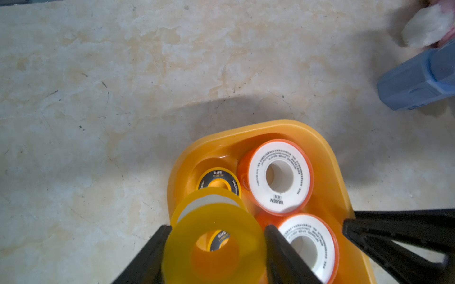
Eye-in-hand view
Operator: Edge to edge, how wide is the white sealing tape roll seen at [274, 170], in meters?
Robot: 0.073 m.
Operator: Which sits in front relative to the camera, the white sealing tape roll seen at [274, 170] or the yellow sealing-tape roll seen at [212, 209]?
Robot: The yellow sealing-tape roll.
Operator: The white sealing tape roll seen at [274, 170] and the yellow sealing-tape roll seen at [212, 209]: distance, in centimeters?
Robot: 12.8 cm.
